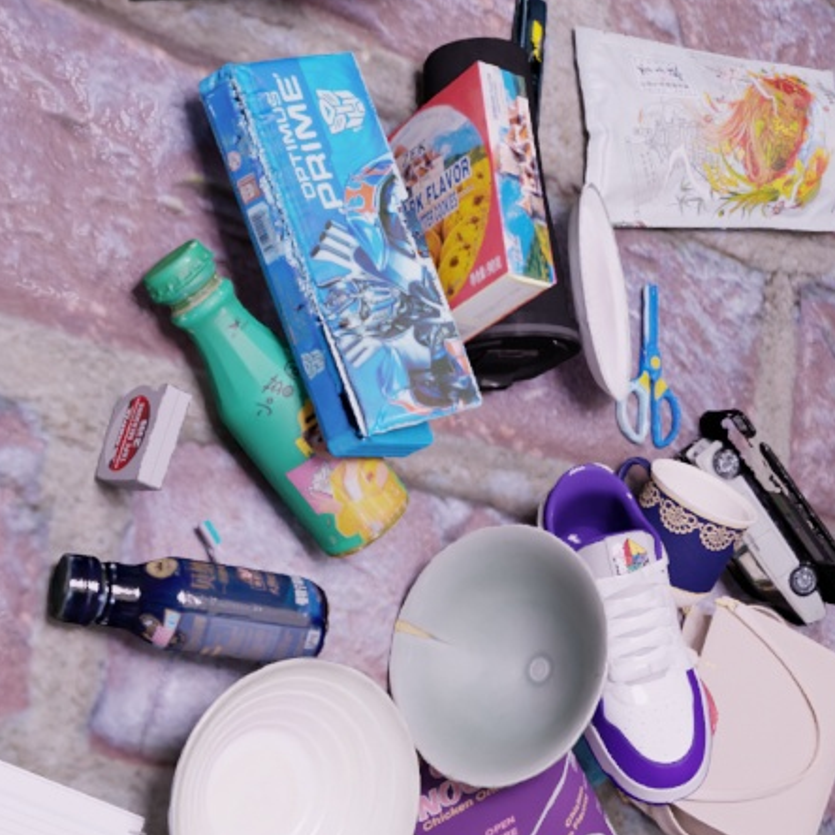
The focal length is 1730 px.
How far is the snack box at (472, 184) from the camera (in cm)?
108.8
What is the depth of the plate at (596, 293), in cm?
123.3
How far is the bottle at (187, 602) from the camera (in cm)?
102.0
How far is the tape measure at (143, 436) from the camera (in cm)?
100.8
